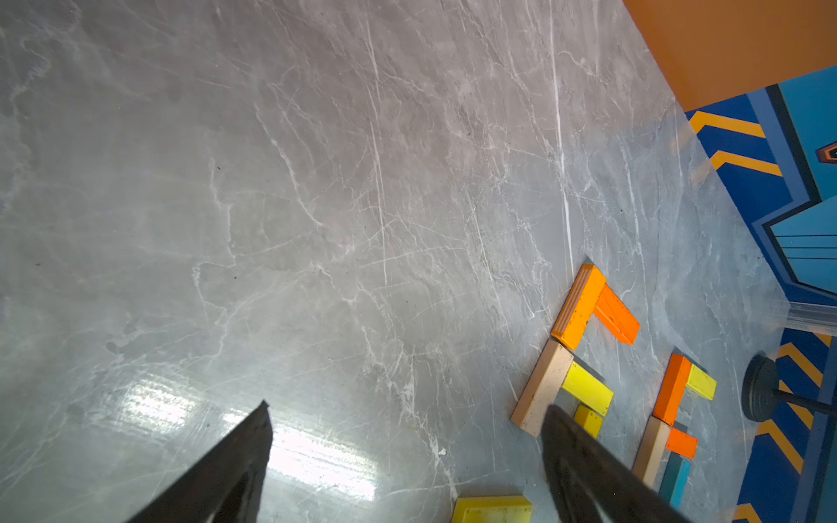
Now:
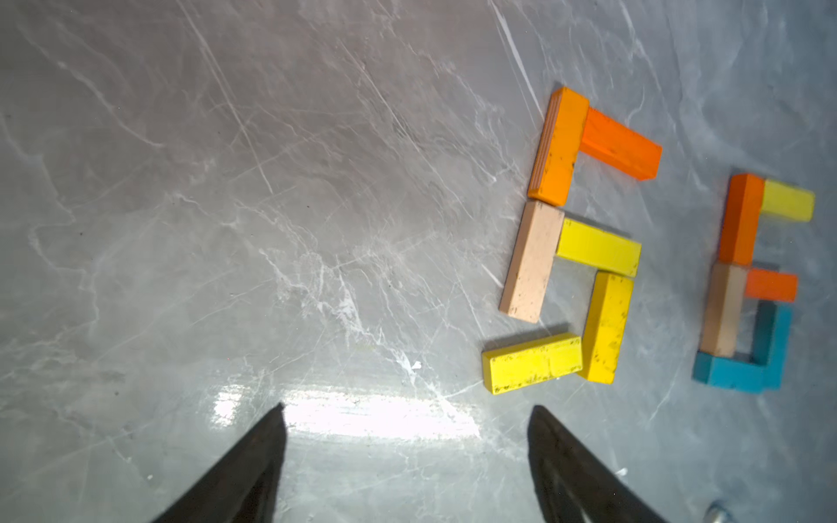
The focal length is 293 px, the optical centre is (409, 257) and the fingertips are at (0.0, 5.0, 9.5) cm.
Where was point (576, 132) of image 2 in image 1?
[594, 299]
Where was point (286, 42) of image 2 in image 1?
[431, 176]
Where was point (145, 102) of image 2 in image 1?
[322, 188]
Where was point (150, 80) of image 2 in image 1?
[332, 173]
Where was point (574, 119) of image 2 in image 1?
[595, 289]
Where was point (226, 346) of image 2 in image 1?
[310, 402]
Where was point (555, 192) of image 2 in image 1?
[571, 340]
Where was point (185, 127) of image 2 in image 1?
[343, 216]
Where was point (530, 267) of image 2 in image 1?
[543, 392]
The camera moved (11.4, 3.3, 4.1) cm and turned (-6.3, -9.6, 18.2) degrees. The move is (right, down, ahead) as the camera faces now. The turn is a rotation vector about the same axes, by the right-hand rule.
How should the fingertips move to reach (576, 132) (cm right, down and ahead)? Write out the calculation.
In image 1: (594, 299)
Lens distortion: small
With the camera's turn undone = (594, 299) rotated by (6.3, 9.6, -18.2) degrees = (671, 194)
Disparity in x = 671 − 576 = 95 px
Pixels from centre = 671 − 409 = 262 px
Depth = (focal length × move right − pixels from centre × move ahead) ÷ disparity = (293 × 11.4 − 262 × 4.1) ÷ 95 = (3340.2 − 1074.2) ÷ 95 = 2266 ÷ 95 = 23.9 cm
Right of the camera ≈ 13.7 cm
Down from the camera ≈ -9.5 cm
Offset = (right, down, depth) − fingertips = (13.7, -9.5, 23.9) − (0.0, 5.0, 9.5) = (13.7, -14.5, 14.4) cm
Between the fingers? no
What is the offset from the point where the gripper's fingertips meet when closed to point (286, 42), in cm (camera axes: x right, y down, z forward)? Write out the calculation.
In image 1: (431, 176)
Lens distortion: small
With the camera's turn undone = (431, 176) rotated by (6.3, 9.6, -18.2) degrees = (449, 127)
Disparity in x = 449 − 286 = 163 px
Pixels from centre = 449 − 409 = 40 px
Depth = (focal length × move right − pixels from centre × move ahead) ÷ disparity = (293 × 11.4 − 40 × 4.1) ÷ 163 = (3340.2 − 164) ÷ 163 = 3176.2 ÷ 163 = 19.5 cm
Right of the camera ≈ -8.2 cm
Down from the camera ≈ -13.4 cm
Offset = (right, down, depth) − fingertips = (-8.2, -13.4, 19.5) − (0.0, 5.0, 9.5) = (-8.2, -18.4, 10.0) cm
Between the fingers? no
